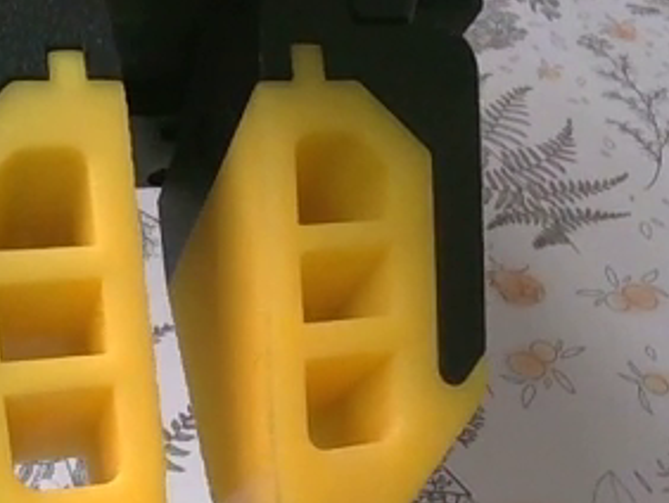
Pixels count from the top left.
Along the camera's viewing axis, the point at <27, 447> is 3.8 inches out.
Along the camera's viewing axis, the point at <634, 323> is 13.4 inches out.
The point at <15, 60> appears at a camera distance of 3.5 inches.
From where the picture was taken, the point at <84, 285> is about 3.5 inches away.
